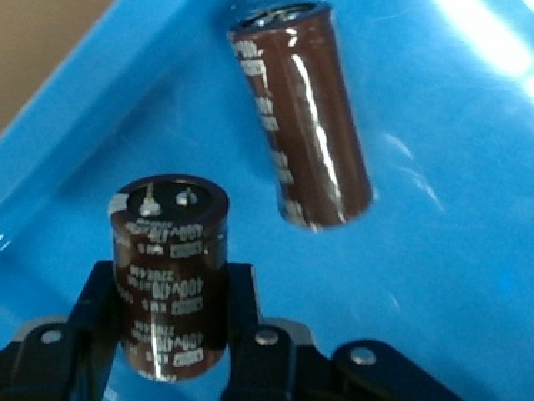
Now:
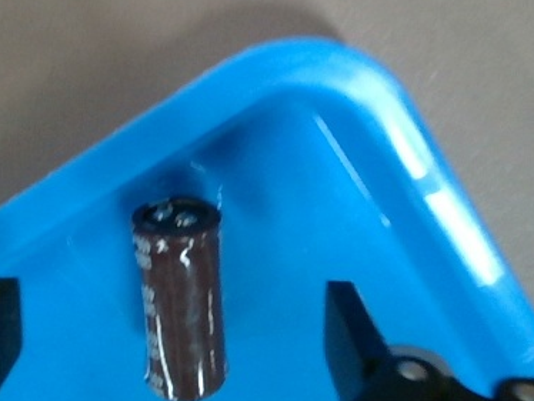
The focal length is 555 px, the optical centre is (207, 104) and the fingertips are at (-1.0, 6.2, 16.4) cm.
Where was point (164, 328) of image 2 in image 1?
[290, 142]
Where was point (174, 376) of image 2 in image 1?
[312, 196]
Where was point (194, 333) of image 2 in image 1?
[325, 140]
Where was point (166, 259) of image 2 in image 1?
[276, 55]
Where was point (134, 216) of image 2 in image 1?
[232, 29]
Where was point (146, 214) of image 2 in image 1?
[244, 24]
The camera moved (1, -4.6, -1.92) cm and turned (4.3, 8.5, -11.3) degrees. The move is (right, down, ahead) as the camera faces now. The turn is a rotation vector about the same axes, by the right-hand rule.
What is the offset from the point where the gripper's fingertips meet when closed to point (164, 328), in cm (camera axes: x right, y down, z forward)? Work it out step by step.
Same point in image 1: (290, 142)
Lens distortion: small
Corrected for the turn = (290, 142) rotated by (-4.3, -8.5, 11.3) degrees = (195, 191)
Shift in y = 191 - 328 = -137 px
Pixels from centre = 191 - 104 = 87 px
Depth = (focal length * move down - pixels from centre * move ahead) / shift = (555 * (-4.6) - 87 * (-1.92)) / (-137) = (-2553 - (-167.04)) / (-137) = -2385.96 / (-137) = 17.4 cm
Right of the camera = (x - centre x) * depth / focal length = (164 - 207) * 17.4 / 555 = -1.3 cm
Down from the camera = (y - centre y) * depth / focal length = (328 - 104) * 17.4 / 555 = 7.0 cm
From the fingertips = (right, down, depth) - fingertips = (-1.3, 7.0, 17.4) - (-1.0, 6.2, 16.4) = (-0.3, 0.8, 1.0) cm
Between the fingers? maybe
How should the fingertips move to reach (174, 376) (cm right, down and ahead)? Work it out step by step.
Same point in image 1: (312, 196)
Lens distortion: small
Corrected for the turn = (312, 196) rotated by (-4.3, -8.5, 11.3) degrees = (206, 248)
Shift in y = 248 - 376 = -128 px
Pixels from centre = 248 - 104 = 144 px
Depth = (focal length * move down - pixels from centre * move ahead) / shift = (555 * (-4.6) - 144 * (-1.92)) / (-128) = (-2553 - (-276.48)) / (-128) = -2276.52 / (-128) = 17.8 cm
Right of the camera = (x - centre x) * depth / focal length = (174 - 207) * 17.8 / 555 = -1.1 cm
Down from the camera = (y - centre y) * depth / focal length = (376 - 104) * 17.8 / 555 = 8.7 cm
From the fingertips = (right, down, depth) - fingertips = (-1.1, 8.7, 17.8) - (-1.0, 6.2, 16.4) = (-0.1, 2.5, 1.4) cm
Between the fingers? no
